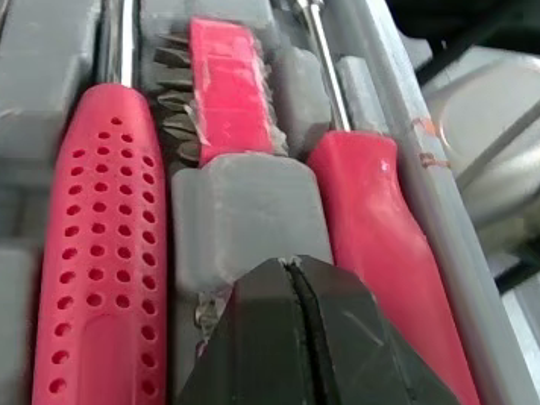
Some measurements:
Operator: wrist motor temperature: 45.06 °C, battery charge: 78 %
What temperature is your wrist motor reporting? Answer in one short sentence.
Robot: My wrist motor is at 45.06 °C.
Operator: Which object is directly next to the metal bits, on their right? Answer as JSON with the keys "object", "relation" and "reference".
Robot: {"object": "pink bit holder", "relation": "next to", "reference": "metal bits"}
Operator: How much greater is the camera distance to point (x=216, y=41) than to point (x=167, y=285) in cm? Tell me briefly.
Robot: Something like 3.9 centimetres.
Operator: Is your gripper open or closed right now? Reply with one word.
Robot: Closed
Operator: Tell me the distance between point (x=263, y=137) and point (x=332, y=335). Answer in cm. Answer in a sentence.
Robot: I'd say 7.2 centimetres.
Operator: Range to the spot located at (x=103, y=311) in cm? Tell me briefly.
Robot: Depth: 9.6 centimetres.
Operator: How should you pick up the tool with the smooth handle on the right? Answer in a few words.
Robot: Grip its handle and lift gently.
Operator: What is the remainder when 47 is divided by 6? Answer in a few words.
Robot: The remainder is 5.
Operator: Measure the straight-line distance from the spot located at (x=103, y=311) to point (x=31, y=305). Answer in cm. Tell me briefly.
Robot: approx 1.7 centimetres
